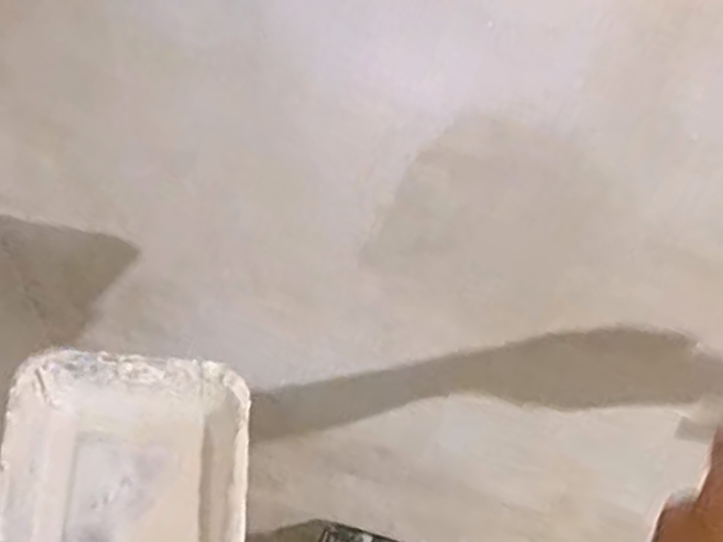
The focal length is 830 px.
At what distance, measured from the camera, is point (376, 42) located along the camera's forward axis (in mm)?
422

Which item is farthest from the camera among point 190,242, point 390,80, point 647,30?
point 190,242

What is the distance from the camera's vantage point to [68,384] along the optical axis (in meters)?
0.404

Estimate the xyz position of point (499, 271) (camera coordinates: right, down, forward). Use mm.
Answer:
(84, 1, 537)

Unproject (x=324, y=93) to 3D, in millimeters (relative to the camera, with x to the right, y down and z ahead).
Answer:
(-21, -96, 462)

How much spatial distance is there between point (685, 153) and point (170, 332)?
0.435 m

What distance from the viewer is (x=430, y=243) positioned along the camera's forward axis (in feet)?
1.717

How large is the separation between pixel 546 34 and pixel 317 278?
26.1 centimetres

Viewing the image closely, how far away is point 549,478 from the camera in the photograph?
838mm

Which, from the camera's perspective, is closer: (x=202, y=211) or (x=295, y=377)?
(x=202, y=211)

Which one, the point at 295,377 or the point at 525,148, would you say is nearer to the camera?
the point at 525,148

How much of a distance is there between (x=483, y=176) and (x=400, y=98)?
0.062 metres

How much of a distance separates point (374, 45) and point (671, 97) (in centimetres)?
13.8

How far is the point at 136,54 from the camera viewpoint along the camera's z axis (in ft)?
1.535

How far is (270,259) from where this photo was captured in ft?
1.967

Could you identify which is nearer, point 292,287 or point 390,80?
point 390,80

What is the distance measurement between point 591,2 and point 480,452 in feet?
1.801

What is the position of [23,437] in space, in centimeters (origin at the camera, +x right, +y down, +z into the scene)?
(-16.3, 8.0, 38.1)

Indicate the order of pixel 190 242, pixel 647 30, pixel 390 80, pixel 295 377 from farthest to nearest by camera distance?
pixel 295 377, pixel 190 242, pixel 390 80, pixel 647 30

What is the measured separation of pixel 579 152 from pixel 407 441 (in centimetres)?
45.8

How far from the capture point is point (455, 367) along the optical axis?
671 millimetres

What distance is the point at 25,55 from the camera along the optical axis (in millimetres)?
486

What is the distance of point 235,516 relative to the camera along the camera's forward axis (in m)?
0.383
